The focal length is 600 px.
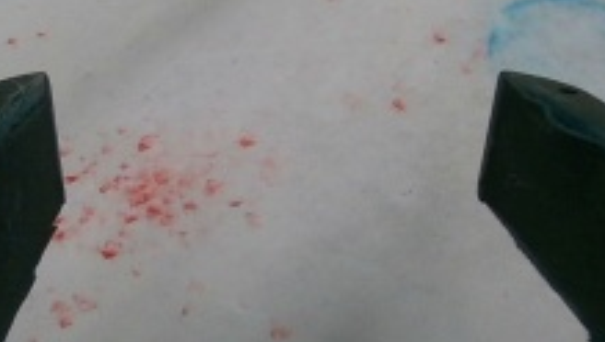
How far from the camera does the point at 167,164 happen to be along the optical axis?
0.583 ft

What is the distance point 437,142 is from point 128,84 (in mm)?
102

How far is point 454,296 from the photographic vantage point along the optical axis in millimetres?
147

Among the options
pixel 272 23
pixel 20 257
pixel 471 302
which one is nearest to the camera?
pixel 20 257

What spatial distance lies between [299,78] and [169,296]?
0.259 feet

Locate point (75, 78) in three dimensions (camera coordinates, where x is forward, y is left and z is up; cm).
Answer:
(20.3, 8.0, 3.3)

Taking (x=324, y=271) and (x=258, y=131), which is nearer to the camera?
(x=324, y=271)

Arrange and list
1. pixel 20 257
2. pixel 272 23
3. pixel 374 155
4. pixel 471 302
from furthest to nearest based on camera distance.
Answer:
pixel 272 23 > pixel 374 155 > pixel 471 302 > pixel 20 257

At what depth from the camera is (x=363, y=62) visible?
191mm

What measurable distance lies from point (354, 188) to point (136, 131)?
0.07 m

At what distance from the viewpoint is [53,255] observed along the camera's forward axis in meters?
0.16

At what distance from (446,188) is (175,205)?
7.4 centimetres

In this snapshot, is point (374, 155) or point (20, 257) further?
point (374, 155)

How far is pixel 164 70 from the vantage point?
0.20 metres

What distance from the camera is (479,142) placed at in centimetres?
16.9

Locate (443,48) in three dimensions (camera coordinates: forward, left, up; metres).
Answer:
(0.190, -0.043, 0.038)

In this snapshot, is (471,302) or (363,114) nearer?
(471,302)

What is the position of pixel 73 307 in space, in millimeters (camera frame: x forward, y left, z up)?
(155, 61, -36)

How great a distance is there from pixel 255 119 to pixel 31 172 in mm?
96

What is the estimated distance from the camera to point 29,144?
0.303 feet

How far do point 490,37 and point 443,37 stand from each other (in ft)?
0.04

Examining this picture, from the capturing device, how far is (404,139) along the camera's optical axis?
0.17m

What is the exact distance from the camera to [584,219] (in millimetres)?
91
